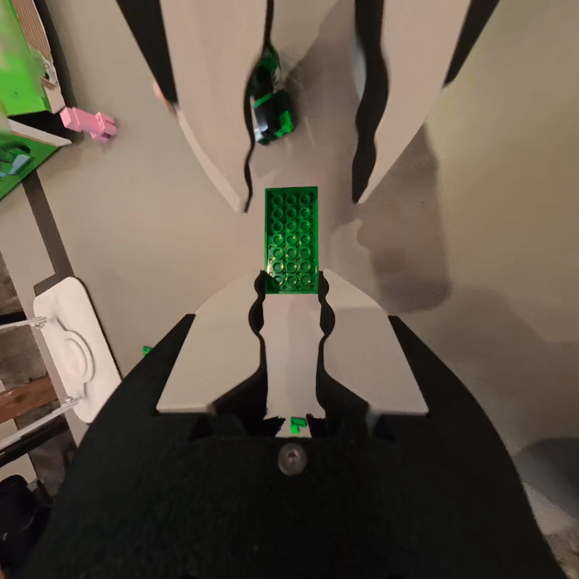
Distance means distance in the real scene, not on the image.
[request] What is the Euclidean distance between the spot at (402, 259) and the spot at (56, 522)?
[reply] ~198 mm
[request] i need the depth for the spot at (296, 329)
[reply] ~228 mm
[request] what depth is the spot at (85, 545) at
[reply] ~39 mm
